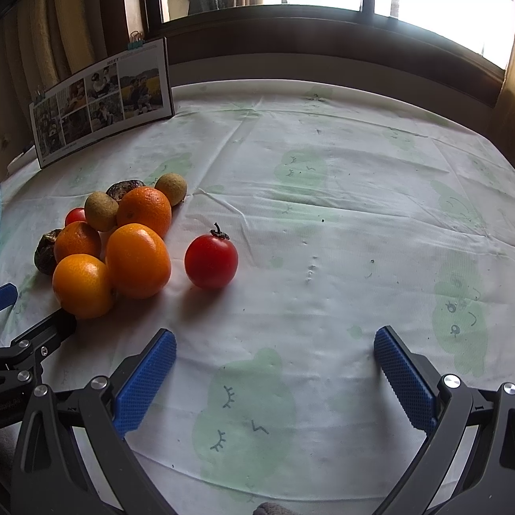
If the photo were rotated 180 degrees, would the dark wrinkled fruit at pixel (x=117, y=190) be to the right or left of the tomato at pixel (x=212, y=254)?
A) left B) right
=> B) right
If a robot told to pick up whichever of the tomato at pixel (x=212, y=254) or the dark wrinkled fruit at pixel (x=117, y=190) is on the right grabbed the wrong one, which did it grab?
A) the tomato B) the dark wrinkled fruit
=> B) the dark wrinkled fruit
